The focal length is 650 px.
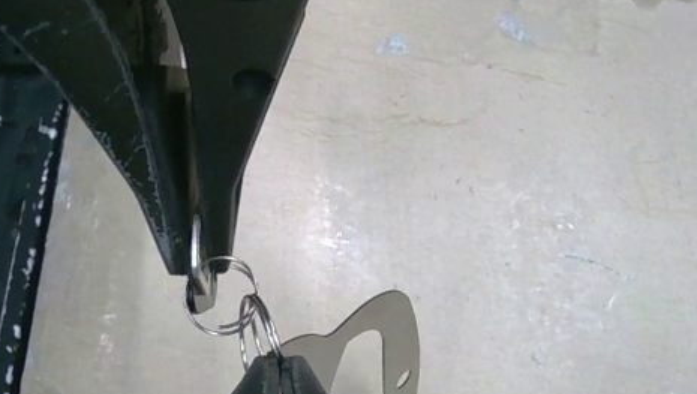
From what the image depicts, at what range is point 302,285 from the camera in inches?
12.29

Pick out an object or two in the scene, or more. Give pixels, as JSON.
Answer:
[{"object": "linked small wire ring", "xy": [254, 319]}, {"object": "keyring", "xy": [396, 351]}]

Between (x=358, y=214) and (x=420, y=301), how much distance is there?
5.3 centimetres

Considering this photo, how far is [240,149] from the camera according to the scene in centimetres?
13.7

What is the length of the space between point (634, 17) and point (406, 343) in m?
0.238

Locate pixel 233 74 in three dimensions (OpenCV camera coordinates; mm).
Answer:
(-21, -22, 117)

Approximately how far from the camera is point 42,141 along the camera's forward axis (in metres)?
0.339

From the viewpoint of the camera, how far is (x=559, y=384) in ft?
0.978

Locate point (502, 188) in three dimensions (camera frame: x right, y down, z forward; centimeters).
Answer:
(7.8, -0.4, 34.1)

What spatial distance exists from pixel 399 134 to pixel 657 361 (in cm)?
16.4

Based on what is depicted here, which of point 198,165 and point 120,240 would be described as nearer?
point 198,165

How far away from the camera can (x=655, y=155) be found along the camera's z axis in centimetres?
35.4

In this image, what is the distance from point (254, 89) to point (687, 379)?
0.879 ft

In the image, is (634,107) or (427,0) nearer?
(634,107)

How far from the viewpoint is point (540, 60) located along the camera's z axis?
0.378 meters

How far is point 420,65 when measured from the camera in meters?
0.374

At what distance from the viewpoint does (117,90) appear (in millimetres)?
120

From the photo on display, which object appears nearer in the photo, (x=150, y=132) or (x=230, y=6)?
(x=230, y=6)
